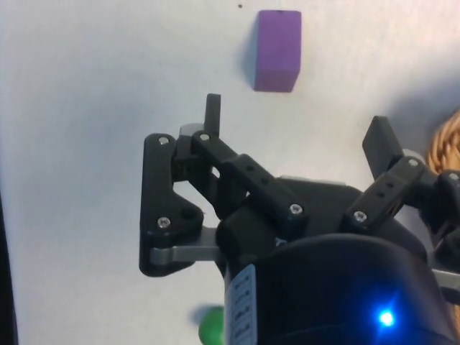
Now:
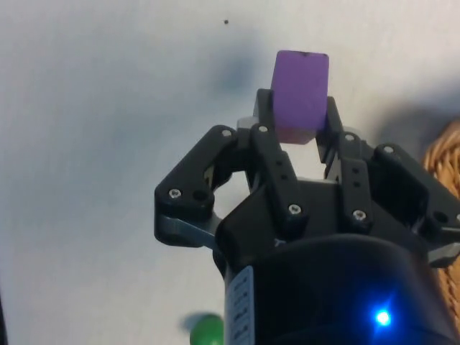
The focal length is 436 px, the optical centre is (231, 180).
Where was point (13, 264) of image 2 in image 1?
[25, 253]
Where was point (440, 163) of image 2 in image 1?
[448, 145]
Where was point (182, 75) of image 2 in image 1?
[195, 61]
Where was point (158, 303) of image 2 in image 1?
[167, 295]
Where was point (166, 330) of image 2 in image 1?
[174, 324]
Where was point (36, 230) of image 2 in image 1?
[49, 218]
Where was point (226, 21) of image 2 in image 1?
[239, 6]
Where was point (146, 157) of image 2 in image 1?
hidden
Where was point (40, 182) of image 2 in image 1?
[55, 168]
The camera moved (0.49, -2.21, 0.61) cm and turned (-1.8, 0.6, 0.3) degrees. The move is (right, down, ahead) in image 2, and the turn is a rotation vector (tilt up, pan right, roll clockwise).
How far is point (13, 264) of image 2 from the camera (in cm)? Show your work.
Same point in image 1: (25, 253)
Lens distortion: small
Corrected for the turn = (25, 253) rotated by (1.8, -0.6, -0.3) degrees = (21, 240)
Parallax in y = 240 - 264 = -24 px
Pixels from centre = 240 - 180 = 60 px
Depth = (focal length * move down - pixels from centre * move ahead) / parallax = (436 * (-2.21) - 60 * 0.61) / (-24) = (-963.56 - 36.6) / (-24) = -1000.16 / (-24) = 41.7 cm
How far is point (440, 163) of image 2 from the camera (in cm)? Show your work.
Same point in image 1: (448, 145)
Lens distortion: small
Corrected for the turn = (448, 145) rotated by (1.8, -0.6, -0.3) degrees = (443, 130)
Parallax in y = 130 - 163 = -33 px
Pixels from centre = 130 - 180 = -50 px
Depth = (focal length * move down - pixels from centre * move ahead) / parallax = (436 * (-2.21) - (-50) * 0.61) / (-33) = (-963.56 - (-30.5)) / (-33) = -933.06 / (-33) = 28.3 cm
